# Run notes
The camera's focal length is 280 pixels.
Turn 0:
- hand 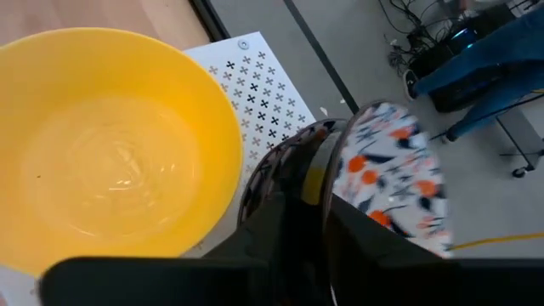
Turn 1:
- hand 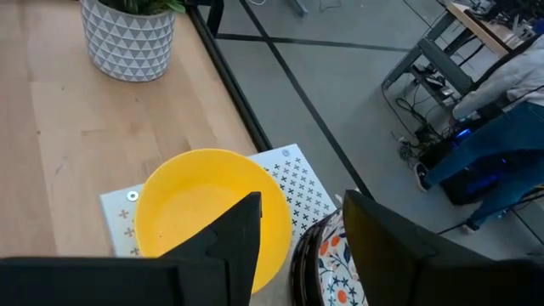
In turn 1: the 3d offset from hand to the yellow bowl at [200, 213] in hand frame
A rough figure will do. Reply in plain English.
8 cm to the left, 8 cm down and 11 cm forward in the hand's frame.
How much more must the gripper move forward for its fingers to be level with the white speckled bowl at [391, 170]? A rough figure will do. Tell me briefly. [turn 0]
About 6 cm.
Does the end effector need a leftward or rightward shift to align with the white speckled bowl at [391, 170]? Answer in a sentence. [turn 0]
For the white speckled bowl at [391, 170], it's right.
